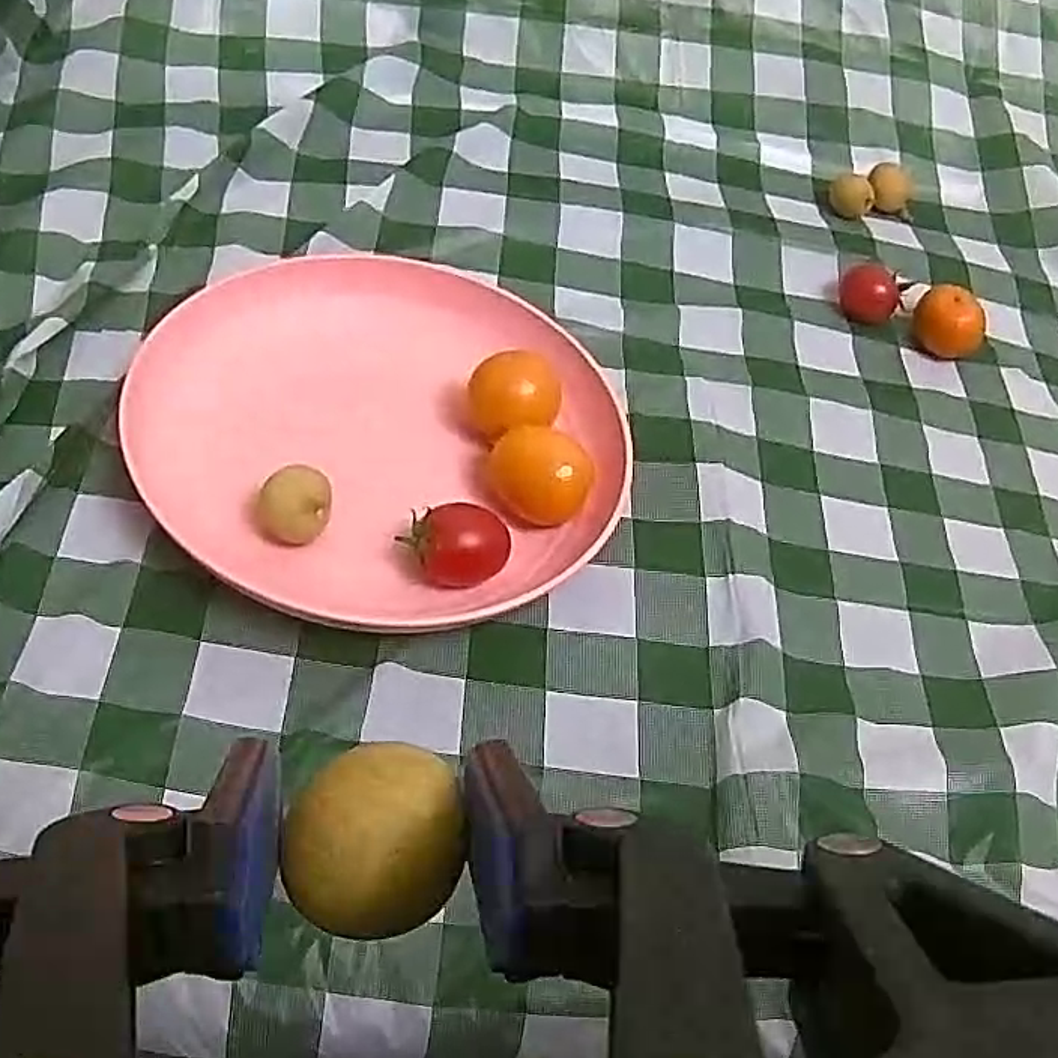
**Question:** Which side of centre would the pink plate at (x=328, y=362) appear on in a copy of this photo wrongly mirrored left-to-right once, left or right?
**Answer:** right

**Question:** After a horizontal flip of this frame, like a selfie preview, where would the pink plate at (x=328, y=362) appear: left or right?
**Answer:** right

